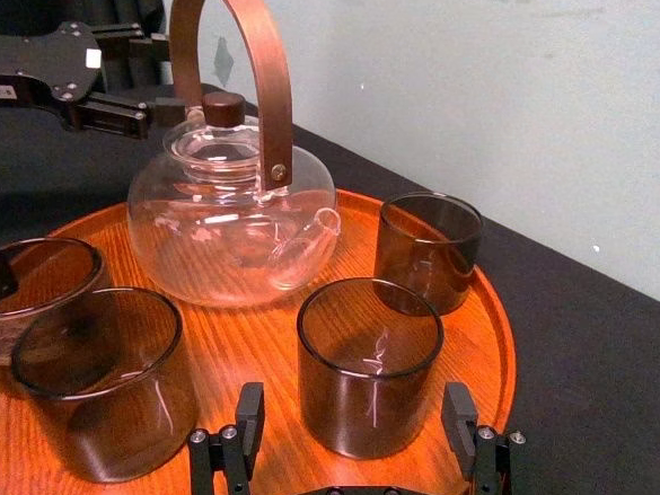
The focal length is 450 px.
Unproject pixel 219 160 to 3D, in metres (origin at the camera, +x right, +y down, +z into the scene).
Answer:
(-0.066, -0.052, 0.267)

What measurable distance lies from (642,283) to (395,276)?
0.668ft

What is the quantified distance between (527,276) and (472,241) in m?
0.10

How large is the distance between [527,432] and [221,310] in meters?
0.19

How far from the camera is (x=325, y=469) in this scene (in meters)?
0.20

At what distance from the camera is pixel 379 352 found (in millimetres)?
247

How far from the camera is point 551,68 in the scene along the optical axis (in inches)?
13.55

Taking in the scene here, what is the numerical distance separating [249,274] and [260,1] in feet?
0.48

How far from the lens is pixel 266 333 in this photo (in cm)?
27.6

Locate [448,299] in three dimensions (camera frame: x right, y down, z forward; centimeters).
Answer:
(7.8, 3.4, 28.8)

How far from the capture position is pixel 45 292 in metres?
0.26

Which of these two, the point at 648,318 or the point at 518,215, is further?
the point at 518,215

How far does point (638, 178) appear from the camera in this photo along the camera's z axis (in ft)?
1.04

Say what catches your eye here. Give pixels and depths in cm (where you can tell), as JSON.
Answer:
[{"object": "round wooden tray", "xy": [489, 323], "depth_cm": 28.6}, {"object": "glass teapot", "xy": [229, 211]}]

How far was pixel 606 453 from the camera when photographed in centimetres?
21.5

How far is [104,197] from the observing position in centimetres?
43.4

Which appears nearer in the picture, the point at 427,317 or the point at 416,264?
the point at 427,317

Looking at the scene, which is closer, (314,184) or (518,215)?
(314,184)
